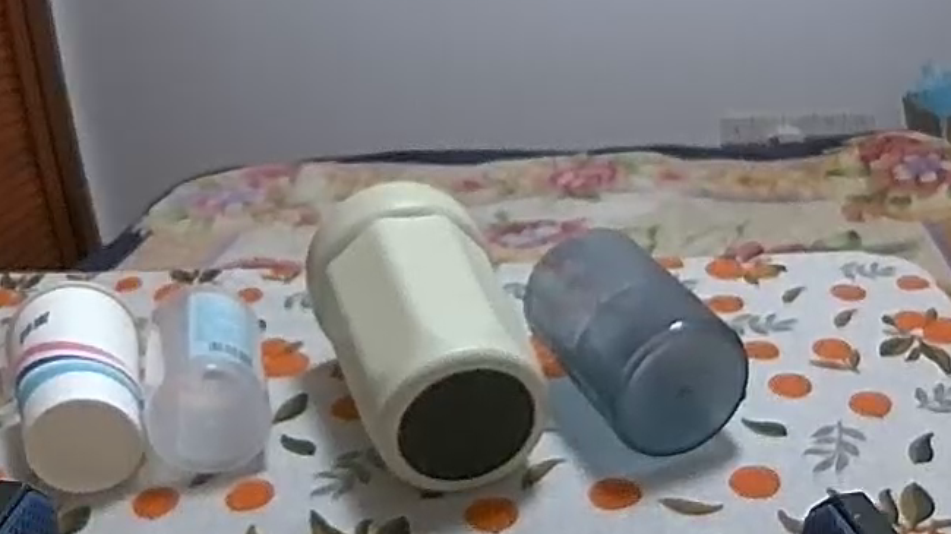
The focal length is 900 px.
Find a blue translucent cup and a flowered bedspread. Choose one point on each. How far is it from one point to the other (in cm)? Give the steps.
Blue translucent cup: pixel (638, 341), depth: about 34.3 cm
Flowered bedspread: pixel (602, 180), depth: about 145.0 cm
Difference across the image: about 23.7 cm
Depth difference = 145.0 - 34.3 = 110.7 cm
Distance = sqrt(difference across the image^2 + depth difference^2) = sqrt(23.7^2 + 110.7^2) = 113.2 cm
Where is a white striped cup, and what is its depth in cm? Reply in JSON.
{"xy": [75, 385], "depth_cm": 35.1}
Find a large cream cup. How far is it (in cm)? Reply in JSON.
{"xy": [433, 348], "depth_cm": 32.6}
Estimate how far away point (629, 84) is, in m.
2.241
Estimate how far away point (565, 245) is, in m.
0.412
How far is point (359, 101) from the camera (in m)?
2.354
